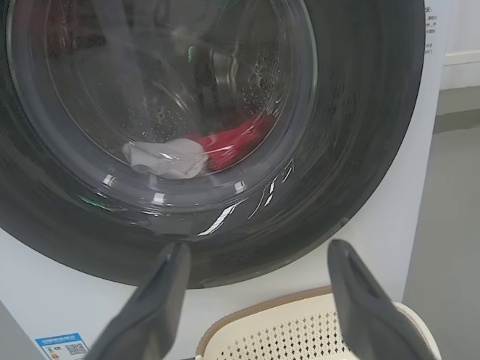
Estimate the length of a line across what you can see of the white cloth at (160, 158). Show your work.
True span: about 11.0 cm
Edge pixels: (127, 158), (207, 158)
Apparent span = 207 - 127 = 80 px
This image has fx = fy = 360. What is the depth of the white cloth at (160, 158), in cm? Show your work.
Depth = focal length * true span / apparent span = 360 * 11.0 / 80 = 49.5 cm
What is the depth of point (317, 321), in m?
0.589
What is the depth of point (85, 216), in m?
0.416
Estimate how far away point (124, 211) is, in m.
0.440
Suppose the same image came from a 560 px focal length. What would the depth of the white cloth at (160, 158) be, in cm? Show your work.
Depth = focal length * true span / apparent span = 560 * 11.0 / 80 = 77.0 cm
